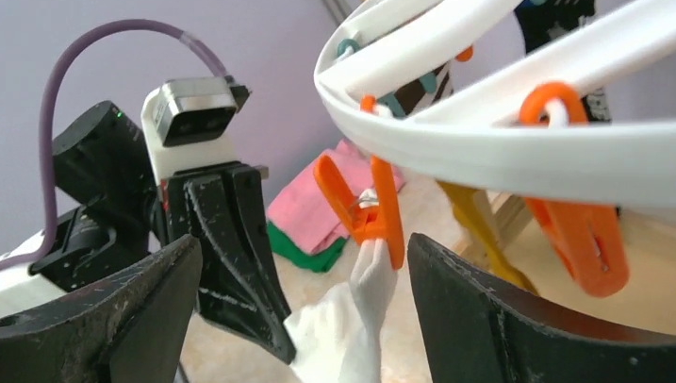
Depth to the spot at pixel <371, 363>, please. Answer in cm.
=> The depth is 21.3 centimeters.
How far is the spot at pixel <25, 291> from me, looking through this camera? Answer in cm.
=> 31.9 centimeters.
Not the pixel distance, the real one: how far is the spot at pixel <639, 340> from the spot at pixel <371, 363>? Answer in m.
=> It's about 0.169 meters.
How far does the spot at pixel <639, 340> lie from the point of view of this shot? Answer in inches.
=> Roughly 2.4 inches.
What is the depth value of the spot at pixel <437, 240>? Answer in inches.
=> It's about 26.0 inches away.
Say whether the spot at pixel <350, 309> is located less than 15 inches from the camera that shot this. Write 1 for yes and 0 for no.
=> 1
